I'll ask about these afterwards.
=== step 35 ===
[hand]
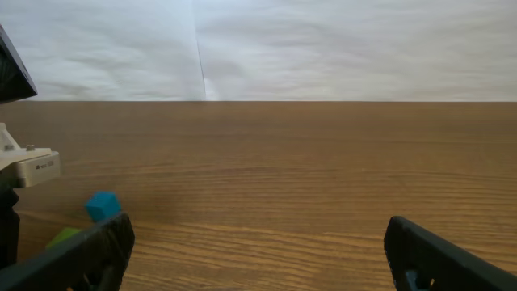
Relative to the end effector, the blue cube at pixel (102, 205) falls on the left.
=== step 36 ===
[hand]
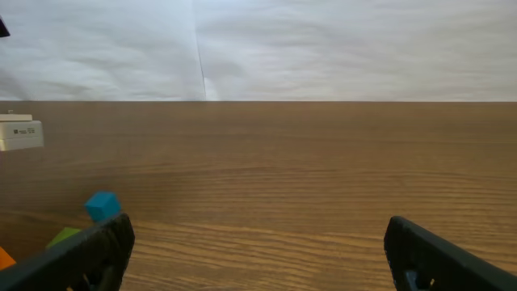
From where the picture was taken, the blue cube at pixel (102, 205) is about 33.2cm away.
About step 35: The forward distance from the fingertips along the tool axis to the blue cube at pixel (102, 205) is 18.1cm.
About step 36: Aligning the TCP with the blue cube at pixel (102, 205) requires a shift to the left.
